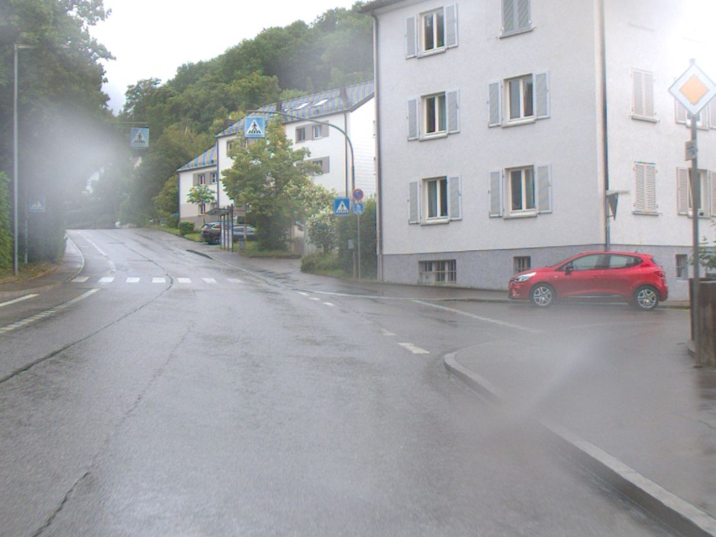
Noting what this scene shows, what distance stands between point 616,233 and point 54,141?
2192cm

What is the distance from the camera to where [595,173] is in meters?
31.8

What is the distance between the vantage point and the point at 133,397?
10522 millimetres

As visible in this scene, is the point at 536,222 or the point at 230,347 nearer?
the point at 230,347

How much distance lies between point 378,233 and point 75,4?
14.0 meters

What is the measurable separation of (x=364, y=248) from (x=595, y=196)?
33.8 ft

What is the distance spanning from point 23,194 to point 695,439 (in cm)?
3897

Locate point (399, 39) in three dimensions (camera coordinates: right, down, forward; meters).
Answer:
(1.46, -7.71, 37.86)

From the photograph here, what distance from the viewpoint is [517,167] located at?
112ft

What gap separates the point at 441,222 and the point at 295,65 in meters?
8.39

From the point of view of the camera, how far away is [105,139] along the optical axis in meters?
42.9

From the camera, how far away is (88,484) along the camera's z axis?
6808 mm

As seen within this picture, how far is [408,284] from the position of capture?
3607 centimetres

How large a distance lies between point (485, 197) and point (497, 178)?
83 cm

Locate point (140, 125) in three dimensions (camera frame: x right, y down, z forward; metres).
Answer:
(-9.09, -5.67, 44.70)

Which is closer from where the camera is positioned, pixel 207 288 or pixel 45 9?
pixel 207 288

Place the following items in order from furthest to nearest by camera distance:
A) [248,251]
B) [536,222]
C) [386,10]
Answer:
1. [248,251]
2. [386,10]
3. [536,222]

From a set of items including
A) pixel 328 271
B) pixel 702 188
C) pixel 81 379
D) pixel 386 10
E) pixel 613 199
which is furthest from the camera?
pixel 328 271

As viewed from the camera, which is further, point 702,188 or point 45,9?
point 45,9

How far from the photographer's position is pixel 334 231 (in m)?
46.9

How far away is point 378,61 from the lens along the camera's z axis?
3867 centimetres

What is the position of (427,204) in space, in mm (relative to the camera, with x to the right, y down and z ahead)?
(2372, -2103, 37065)

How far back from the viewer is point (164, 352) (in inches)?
573
